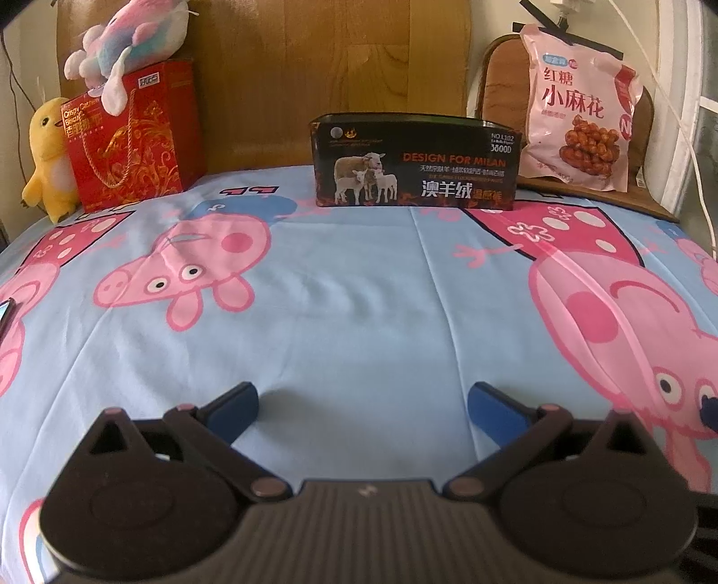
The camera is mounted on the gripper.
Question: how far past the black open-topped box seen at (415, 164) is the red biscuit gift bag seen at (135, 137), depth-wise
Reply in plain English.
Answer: About 1.7 inches.

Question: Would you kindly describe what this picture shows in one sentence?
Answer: A black gripper faces a light blue sheet printed with pink cartoon pigs, with a dark box, a pink snack bag, a red gift box and soft toys along the back.

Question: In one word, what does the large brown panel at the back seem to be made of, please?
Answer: Wood

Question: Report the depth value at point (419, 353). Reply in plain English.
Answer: Roughly 6.5 inches.

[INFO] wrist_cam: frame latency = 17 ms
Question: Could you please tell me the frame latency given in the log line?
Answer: The frame latency is 17 ms.

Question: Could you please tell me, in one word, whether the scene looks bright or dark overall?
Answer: Bright

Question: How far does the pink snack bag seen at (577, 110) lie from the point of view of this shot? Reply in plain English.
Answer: The pink snack bag seen at (577, 110) sits about 12.7 inches away.

